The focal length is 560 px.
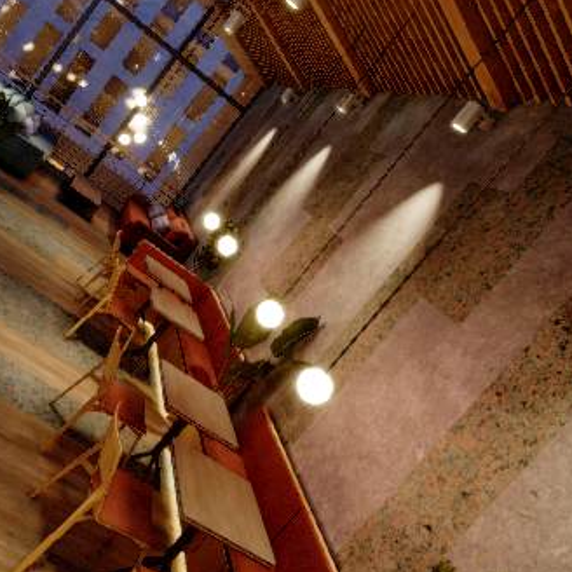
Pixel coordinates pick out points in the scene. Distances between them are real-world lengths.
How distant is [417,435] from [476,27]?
3207 millimetres

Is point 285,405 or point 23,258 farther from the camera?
point 23,258

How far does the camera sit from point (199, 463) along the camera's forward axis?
350 centimetres

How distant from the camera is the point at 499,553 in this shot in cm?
305

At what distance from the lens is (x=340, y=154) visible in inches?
278

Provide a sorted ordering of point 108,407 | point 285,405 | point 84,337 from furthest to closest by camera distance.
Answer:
point 84,337, point 285,405, point 108,407

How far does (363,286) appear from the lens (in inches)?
201

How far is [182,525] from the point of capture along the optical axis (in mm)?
4181

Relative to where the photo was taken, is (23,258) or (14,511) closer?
(14,511)

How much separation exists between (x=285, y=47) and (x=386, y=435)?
7.40 metres

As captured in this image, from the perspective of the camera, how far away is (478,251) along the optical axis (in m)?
4.28

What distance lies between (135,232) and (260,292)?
11.4ft

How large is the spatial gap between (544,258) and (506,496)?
1476 millimetres

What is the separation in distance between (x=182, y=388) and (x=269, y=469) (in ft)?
3.07

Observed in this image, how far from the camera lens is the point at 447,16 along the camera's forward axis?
467 cm

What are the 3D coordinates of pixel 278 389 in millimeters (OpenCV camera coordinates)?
(-111, 903, 5213)

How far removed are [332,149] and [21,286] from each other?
13.9 feet

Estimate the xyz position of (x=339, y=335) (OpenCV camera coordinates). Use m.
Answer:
(0.41, 0.39, 4.98)

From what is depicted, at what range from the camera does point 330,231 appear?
6.14m

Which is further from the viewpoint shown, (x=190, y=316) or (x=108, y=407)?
(x=190, y=316)

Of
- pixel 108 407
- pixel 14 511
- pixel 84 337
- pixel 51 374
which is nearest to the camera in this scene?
pixel 14 511

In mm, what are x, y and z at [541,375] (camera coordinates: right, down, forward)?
(1358, 461, 3389)

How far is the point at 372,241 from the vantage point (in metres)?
5.40
